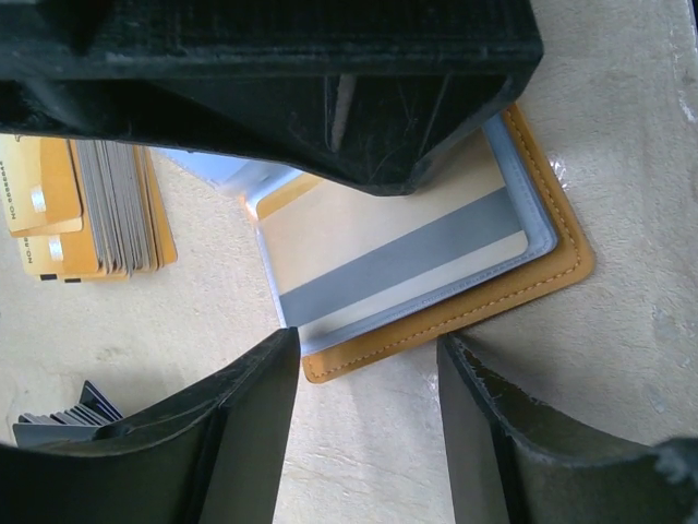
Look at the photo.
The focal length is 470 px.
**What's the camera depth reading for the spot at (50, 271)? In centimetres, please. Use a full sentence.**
Relative to the camera, the spot at (50, 271) sits at a depth of 20.9 centimetres.

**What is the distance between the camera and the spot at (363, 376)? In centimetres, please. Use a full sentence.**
The range from the camera to the spot at (363, 376) is 16.8 centimetres.

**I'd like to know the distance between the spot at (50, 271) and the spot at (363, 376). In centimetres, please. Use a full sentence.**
As the crow flies, the spot at (50, 271) to the spot at (363, 376) is 14.2 centimetres.

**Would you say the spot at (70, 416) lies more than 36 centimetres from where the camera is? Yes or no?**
no

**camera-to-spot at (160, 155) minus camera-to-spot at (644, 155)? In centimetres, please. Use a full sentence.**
Compared with the spot at (644, 155), the spot at (160, 155) is farther from the lens by 9.1 centimetres.

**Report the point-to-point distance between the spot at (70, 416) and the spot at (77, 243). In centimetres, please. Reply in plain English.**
Straight-line distance, the spot at (70, 416) to the spot at (77, 243): 10.3 centimetres.

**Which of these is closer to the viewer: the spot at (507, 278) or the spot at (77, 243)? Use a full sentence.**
Checking the spot at (507, 278) against the spot at (77, 243), the one with less depth is the spot at (507, 278).

